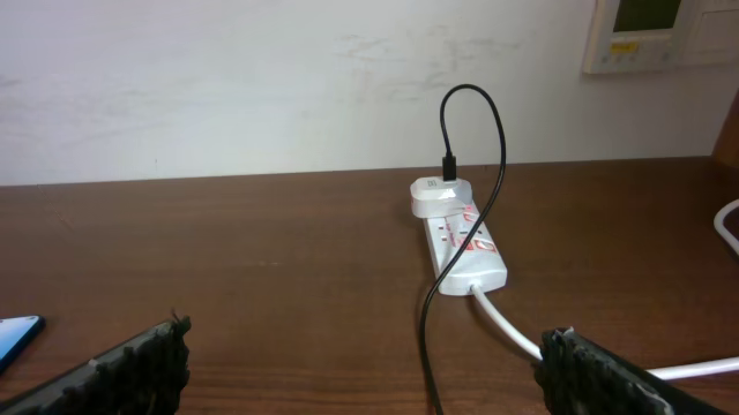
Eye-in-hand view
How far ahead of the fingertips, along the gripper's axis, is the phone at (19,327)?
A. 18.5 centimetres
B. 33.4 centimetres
A.
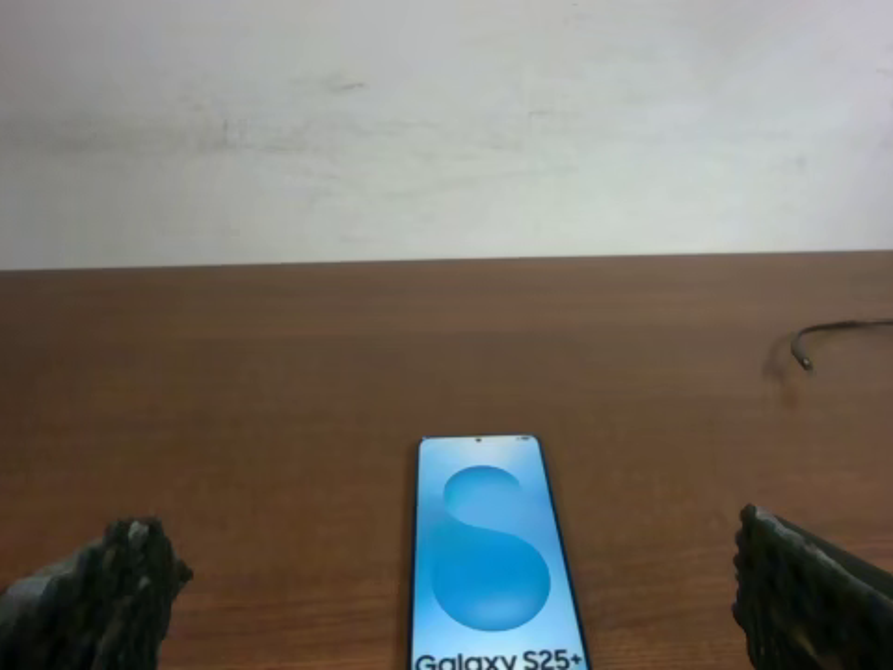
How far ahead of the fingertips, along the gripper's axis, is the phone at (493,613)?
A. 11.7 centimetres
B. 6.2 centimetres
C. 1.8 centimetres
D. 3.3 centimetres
A.
